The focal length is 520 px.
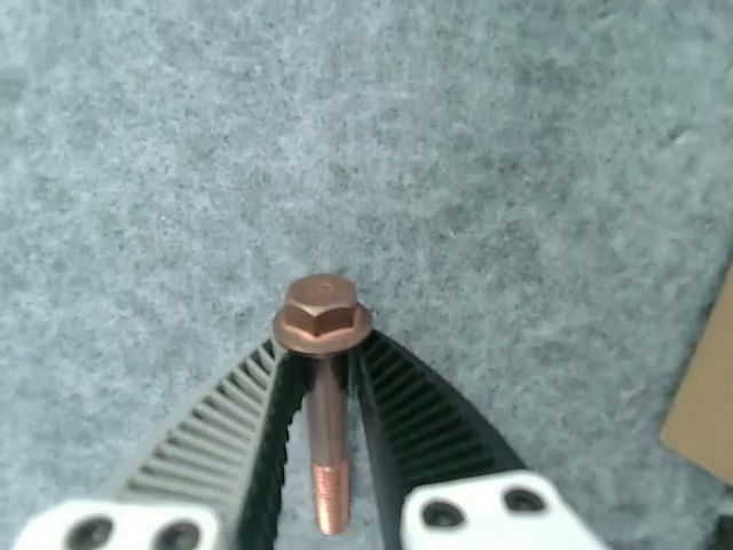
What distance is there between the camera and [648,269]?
0.134 metres

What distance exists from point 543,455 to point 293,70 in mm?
117

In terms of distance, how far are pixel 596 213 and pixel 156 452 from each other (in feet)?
0.371

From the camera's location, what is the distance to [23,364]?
0.126 metres

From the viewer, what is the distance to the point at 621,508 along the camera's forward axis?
0.142 meters

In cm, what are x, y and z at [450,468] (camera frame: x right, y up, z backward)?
(1.3, -3.0, -8.2)

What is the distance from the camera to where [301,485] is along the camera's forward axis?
0.443 feet

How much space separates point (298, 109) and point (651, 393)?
0.385 ft

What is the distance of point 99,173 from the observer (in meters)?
0.121

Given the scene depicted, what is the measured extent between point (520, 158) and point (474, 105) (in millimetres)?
17

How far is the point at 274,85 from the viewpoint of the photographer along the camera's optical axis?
4.79 inches

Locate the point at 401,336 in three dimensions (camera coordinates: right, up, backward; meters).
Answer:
(0.009, -0.015, -0.131)

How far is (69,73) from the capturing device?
0.118 metres

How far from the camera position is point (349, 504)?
13.4cm

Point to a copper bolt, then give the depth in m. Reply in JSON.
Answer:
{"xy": [326, 401], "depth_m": 0.115}
